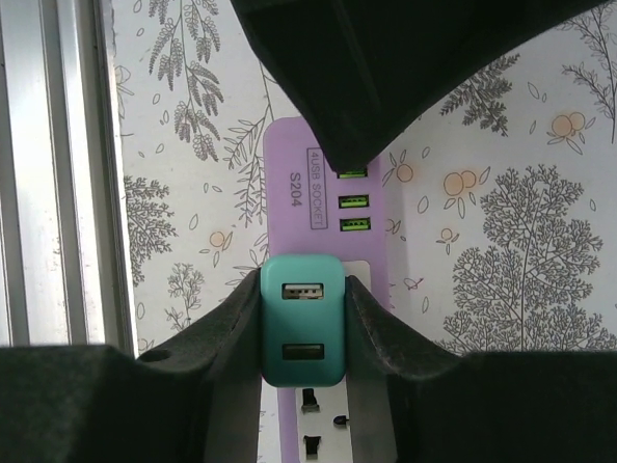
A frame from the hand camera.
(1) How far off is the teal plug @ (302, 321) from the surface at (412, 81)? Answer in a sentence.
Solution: The surface at (412, 81) and the teal plug @ (302, 321) sit about 3.0 inches from each other.
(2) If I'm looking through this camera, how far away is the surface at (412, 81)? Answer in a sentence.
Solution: Seen from the camera, the surface at (412, 81) lies at a depth of 4.5 inches.
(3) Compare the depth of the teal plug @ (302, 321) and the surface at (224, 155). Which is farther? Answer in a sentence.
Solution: Measured from the camera, the farther of the teal plug @ (302, 321) and the surface at (224, 155) is the surface at (224, 155).
